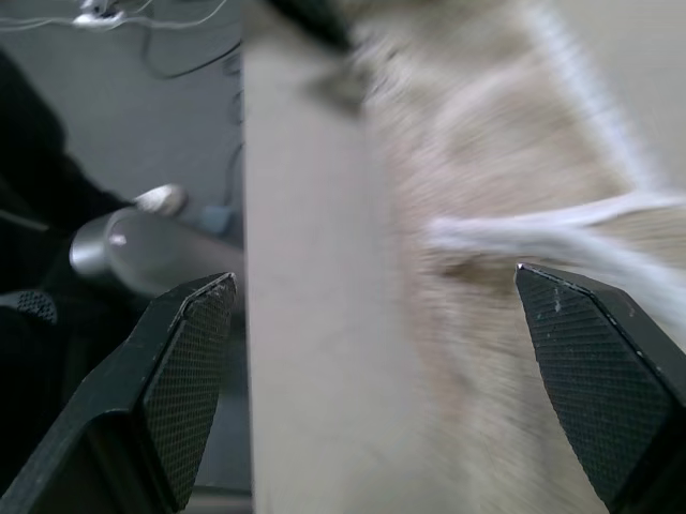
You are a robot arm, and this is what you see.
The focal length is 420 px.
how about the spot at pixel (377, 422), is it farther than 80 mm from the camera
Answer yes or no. Yes
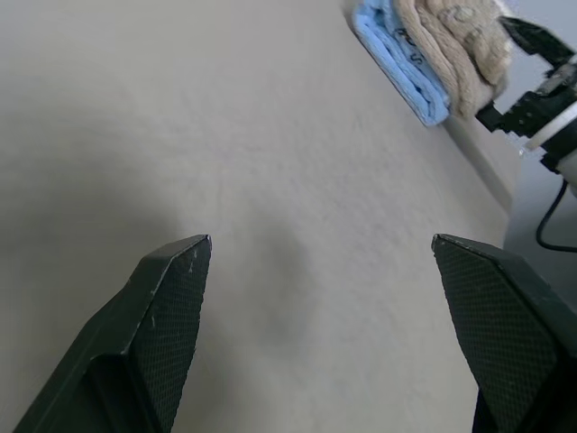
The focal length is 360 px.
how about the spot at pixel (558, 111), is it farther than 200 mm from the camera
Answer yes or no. Yes
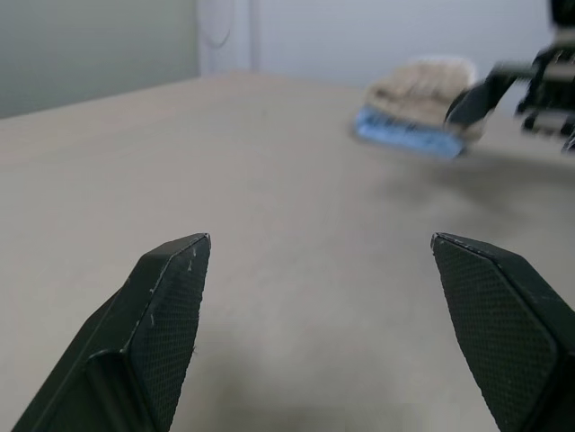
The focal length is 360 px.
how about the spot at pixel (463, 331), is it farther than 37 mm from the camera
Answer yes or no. Yes
